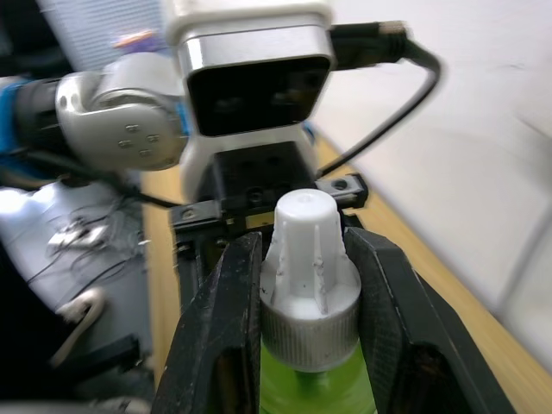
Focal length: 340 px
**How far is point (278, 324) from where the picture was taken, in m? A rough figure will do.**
0.08

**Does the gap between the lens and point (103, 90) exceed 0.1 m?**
Yes

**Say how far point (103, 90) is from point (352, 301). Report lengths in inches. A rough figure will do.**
7

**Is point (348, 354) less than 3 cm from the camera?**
No

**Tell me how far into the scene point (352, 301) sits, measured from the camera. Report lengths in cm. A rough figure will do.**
8

